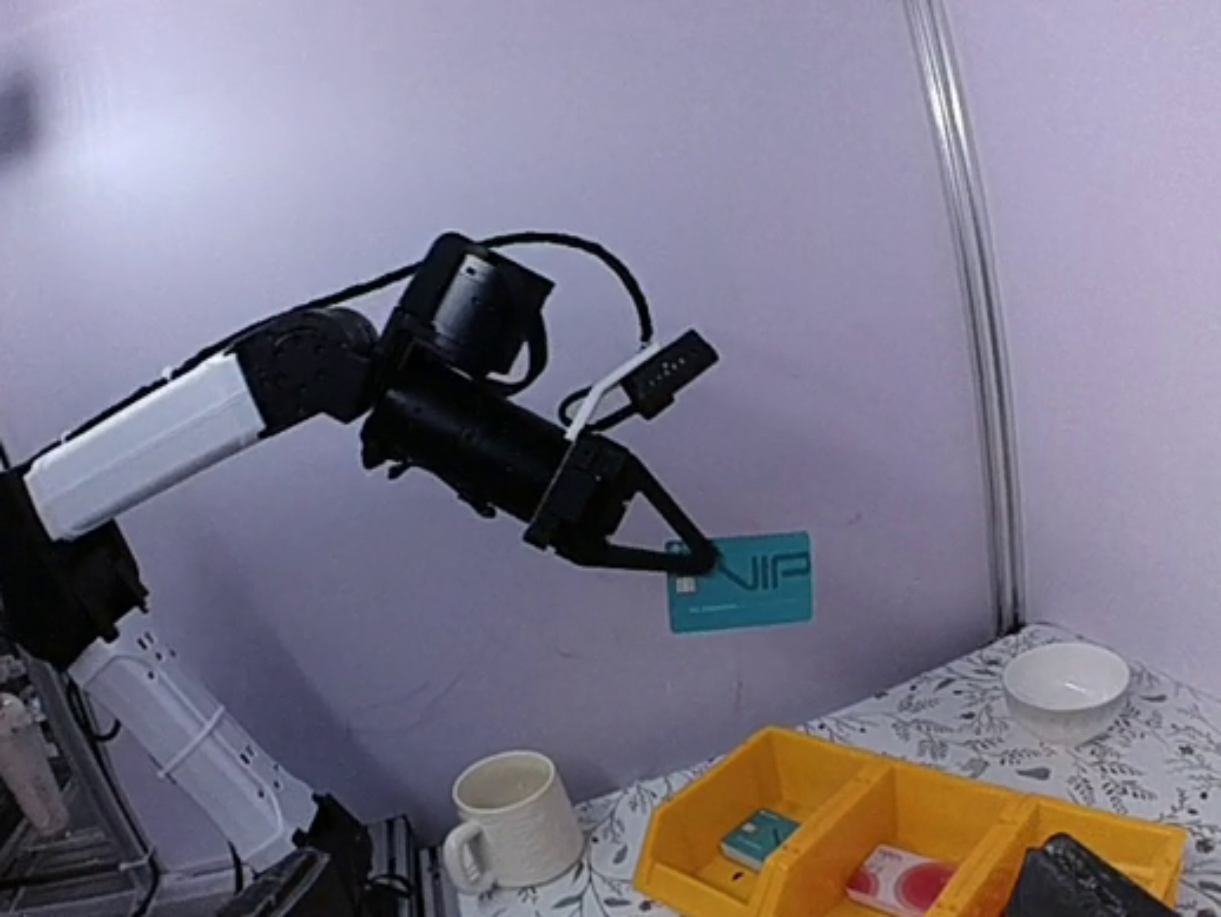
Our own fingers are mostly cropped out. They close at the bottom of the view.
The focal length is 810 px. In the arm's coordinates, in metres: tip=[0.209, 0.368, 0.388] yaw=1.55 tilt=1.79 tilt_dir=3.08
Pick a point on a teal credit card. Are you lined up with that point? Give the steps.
Teal credit card: at (757, 585)
Where the gripper would land if lowered straight down: below the image
Error right in the image ≈ 0.033 m
Error up in the image ≈ 0.360 m
Image right, in the arm's axes = (cos(yaw), sin(yaw)) = (cos(1.55), sin(1.55)) = (0.021, 1.000)
Image up, in the arm's axes = (-sin(yaw), cos(yaw)) = (-1.000, 0.021)
Move = error right × image right + error up × image up = 0.033 × (0.021, 1.000) + 0.360 × (-1.000, 0.021) = (-0.359, 0.041) m
Goal = tip + move = (0.209, 0.368) + (-0.359, 0.041) = (-0.150, 0.409) m
Distance to move = √((-0.359)² + 0.041²) = 0.361 m
Lined up (within 0.02 m)? 0.361 ≥ 0.02, so no
